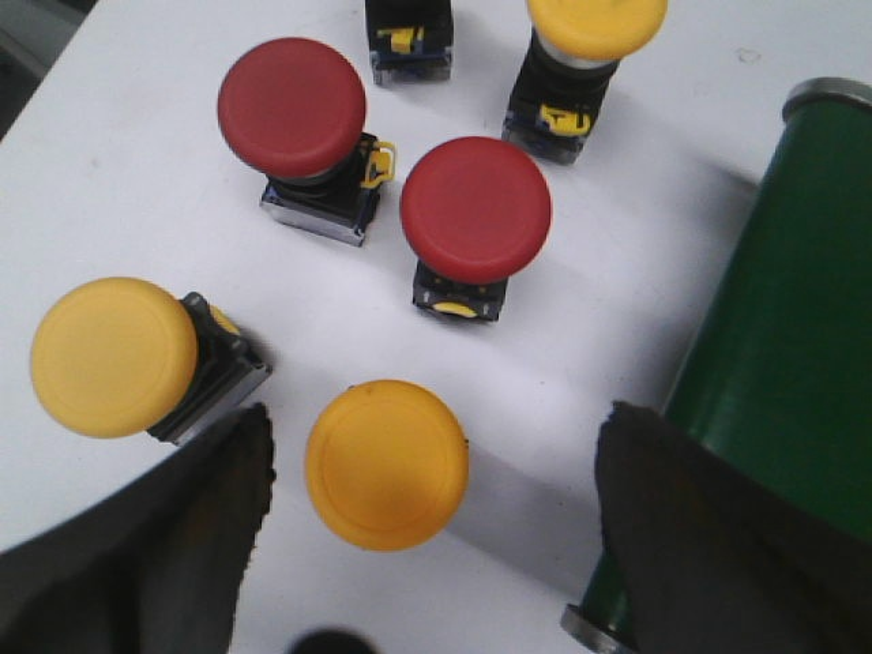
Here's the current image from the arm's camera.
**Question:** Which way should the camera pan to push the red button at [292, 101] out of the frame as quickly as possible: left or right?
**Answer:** right

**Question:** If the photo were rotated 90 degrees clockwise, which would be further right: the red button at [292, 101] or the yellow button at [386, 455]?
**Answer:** the red button

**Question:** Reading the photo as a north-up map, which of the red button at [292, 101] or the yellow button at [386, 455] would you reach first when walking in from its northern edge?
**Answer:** the red button

